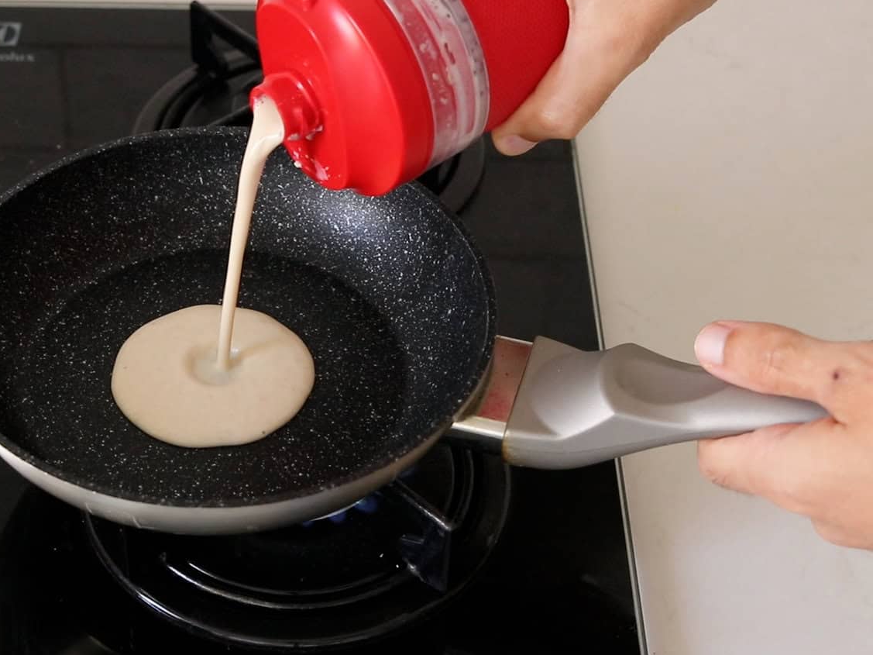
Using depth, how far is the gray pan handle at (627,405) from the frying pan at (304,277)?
~0.249 m.
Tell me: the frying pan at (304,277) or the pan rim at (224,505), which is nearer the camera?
The pan rim.
